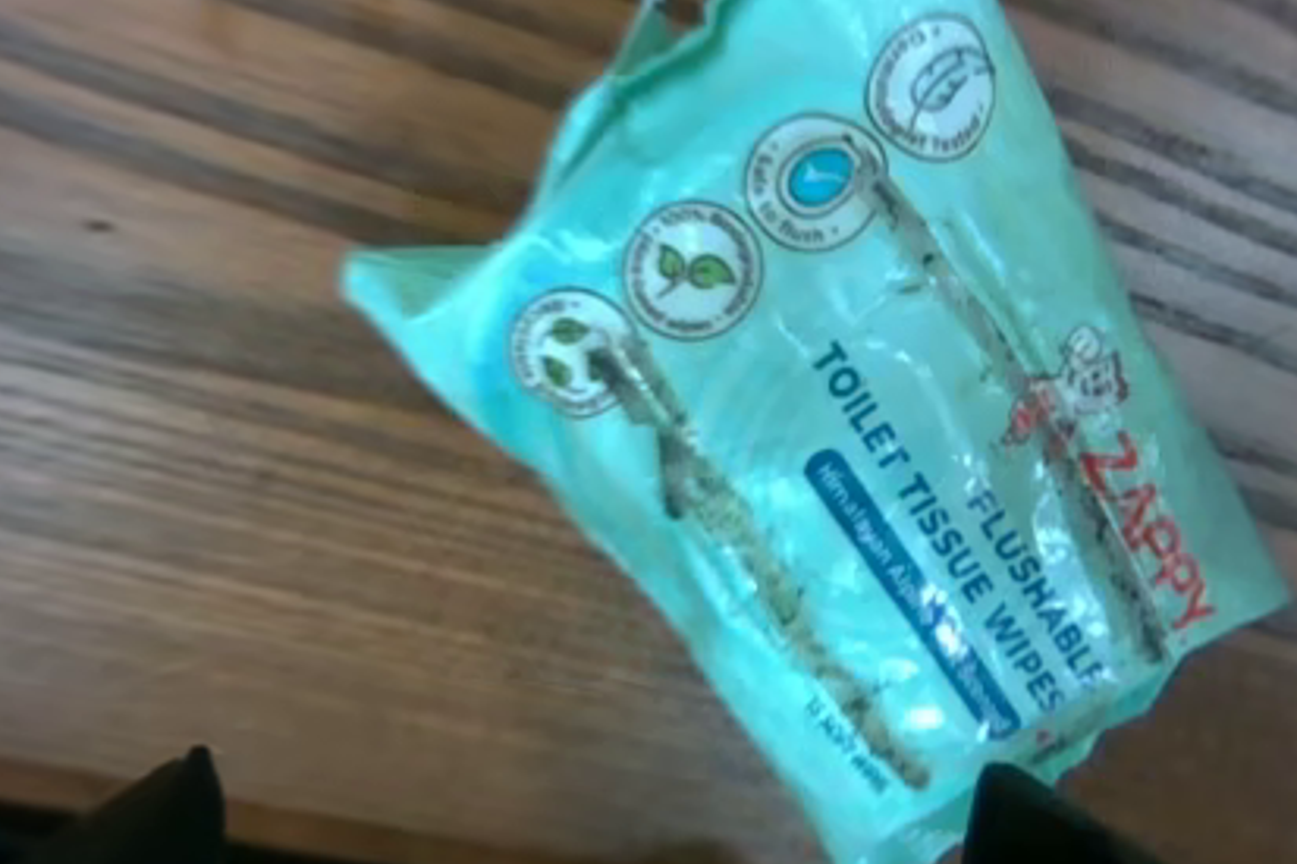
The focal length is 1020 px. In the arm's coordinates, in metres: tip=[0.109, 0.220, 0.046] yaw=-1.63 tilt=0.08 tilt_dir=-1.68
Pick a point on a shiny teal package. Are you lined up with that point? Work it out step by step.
Shiny teal package: pixel (786, 334)
Going straight down, the gripper lands at: (560, 508)
Gap right in the picture ~ 0.023 m
Gap up in the picture ~ 0.035 m
Picture right, in the arm's axes = (cos(yaw), sin(yaw)) = (cos(-1.63), sin(-1.63)) = (-0.059, -0.998)
Picture up, in the arm's axes = (-sin(yaw), cos(yaw)) = (0.998, -0.059)
Move = gap right * picture right + gap up * picture up = 0.023 * (-0.059, -0.998) + 0.035 * (0.998, -0.059) = (0.034, -0.025) m
Target = tip + move = (0.109, 0.220) + (0.034, -0.025) = (0.143, 0.195) m
Distance to move = sqrt(0.034**2 + (-0.025)**2) = 0.042 m
Lined up (within 0.02 m)? 0.042 >= 0.02, so no
